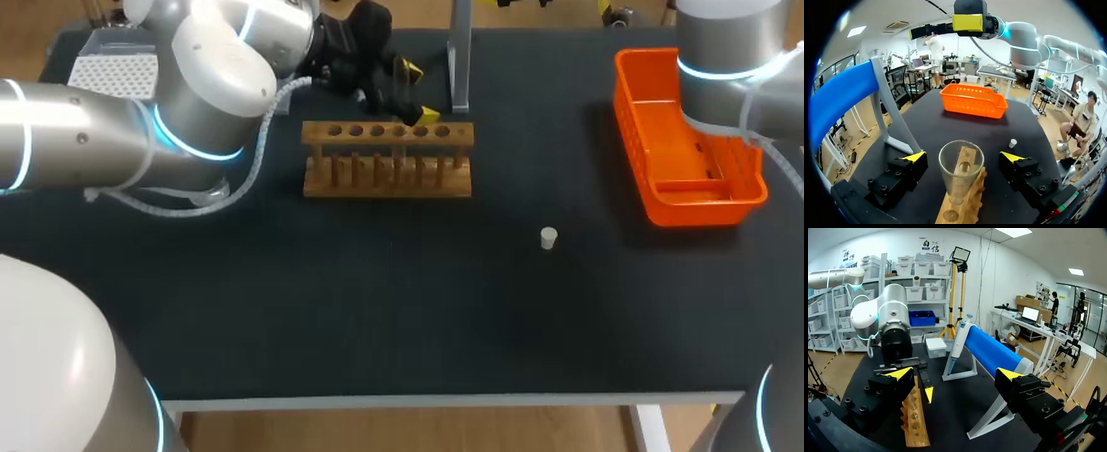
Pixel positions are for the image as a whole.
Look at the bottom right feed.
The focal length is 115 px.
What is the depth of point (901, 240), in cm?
166.7
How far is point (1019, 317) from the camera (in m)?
1.895
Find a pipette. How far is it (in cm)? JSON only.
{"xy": [959, 338], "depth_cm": 35.0}
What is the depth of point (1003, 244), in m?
2.313
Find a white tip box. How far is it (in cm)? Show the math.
Position in the image: (937, 345)
Endpoints: (926, 349), (946, 345)
Span in the image = sqrt((946 - 926)^2 + (349 - 345)^2) = 20 px
Physical span: about 11.7 cm
Depth = focal length * physical span / span in the image = 115 * 11.7 / 20 = 67.3 cm
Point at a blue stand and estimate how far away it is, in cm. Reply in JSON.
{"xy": [989, 352], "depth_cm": 25.0}
